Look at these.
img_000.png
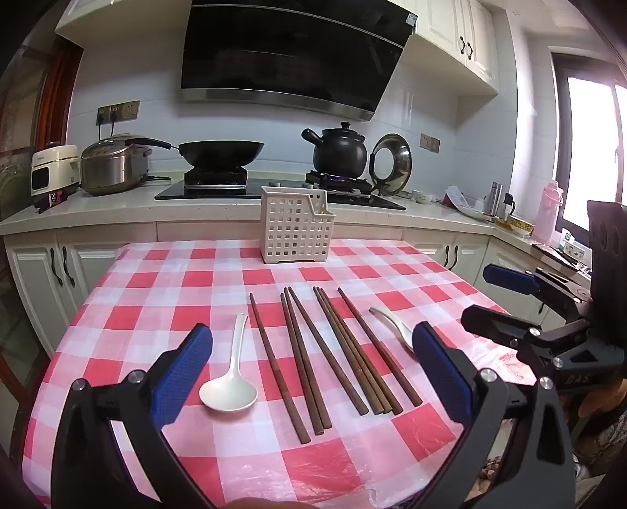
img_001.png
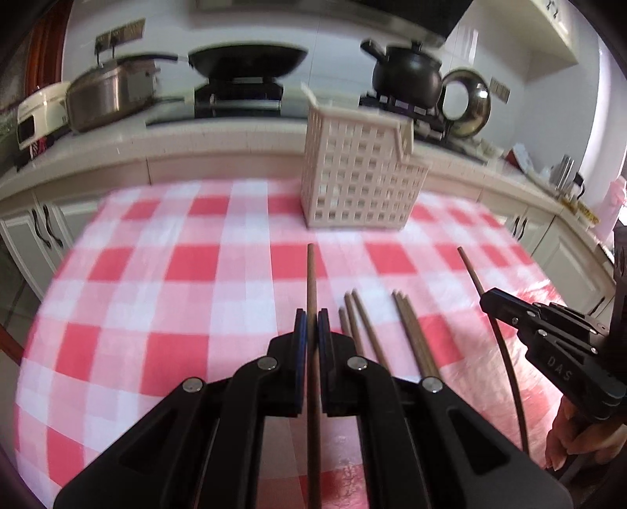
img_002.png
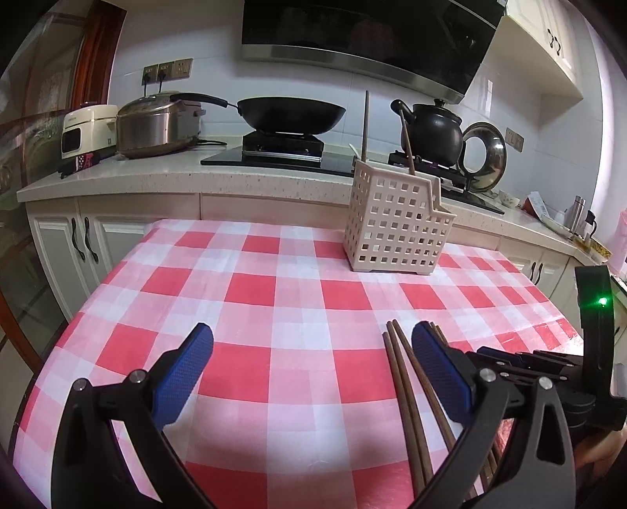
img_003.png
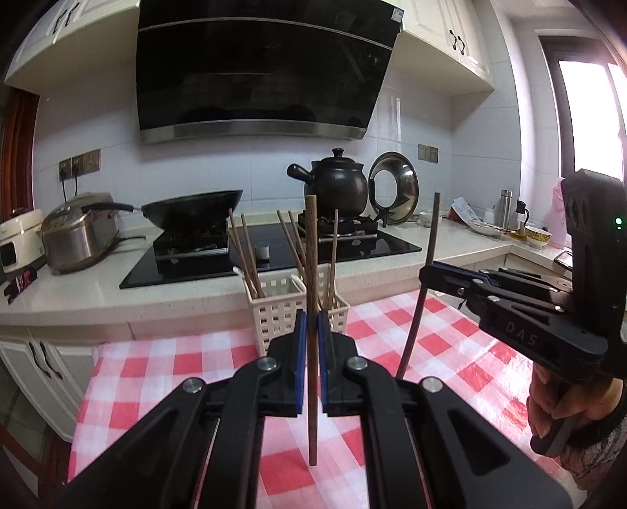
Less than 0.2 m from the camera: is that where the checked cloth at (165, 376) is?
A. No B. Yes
A. No

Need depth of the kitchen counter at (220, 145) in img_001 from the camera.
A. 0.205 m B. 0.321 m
B. 0.321 m

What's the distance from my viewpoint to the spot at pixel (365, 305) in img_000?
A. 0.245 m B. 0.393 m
B. 0.393 m

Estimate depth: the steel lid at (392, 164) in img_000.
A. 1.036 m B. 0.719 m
A. 1.036 m

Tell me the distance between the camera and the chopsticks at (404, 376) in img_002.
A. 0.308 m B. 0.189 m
B. 0.189 m

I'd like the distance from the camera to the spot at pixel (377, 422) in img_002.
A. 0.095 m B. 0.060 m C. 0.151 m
C. 0.151 m

